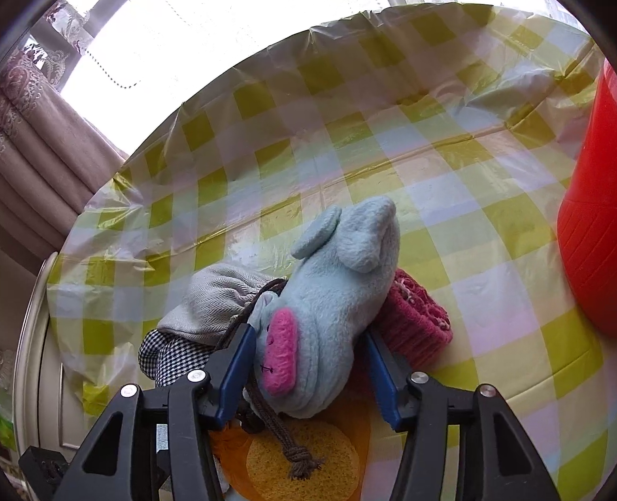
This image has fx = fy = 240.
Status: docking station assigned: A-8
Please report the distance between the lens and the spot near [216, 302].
~6.0 inches
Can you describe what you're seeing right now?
My gripper's fingers are around a pale blue plush item with a pink patch, with other fabric items beside it, over a shiny yellow, white and green checked cover, with a red object on the right and curtains by a bright window.
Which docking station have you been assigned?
I've been assigned docking station A-8.
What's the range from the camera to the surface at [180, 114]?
~13.2 inches
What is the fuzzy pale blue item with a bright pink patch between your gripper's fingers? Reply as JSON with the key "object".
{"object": "plush toy"}
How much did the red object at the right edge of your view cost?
I can't tell what it cost from a photo.
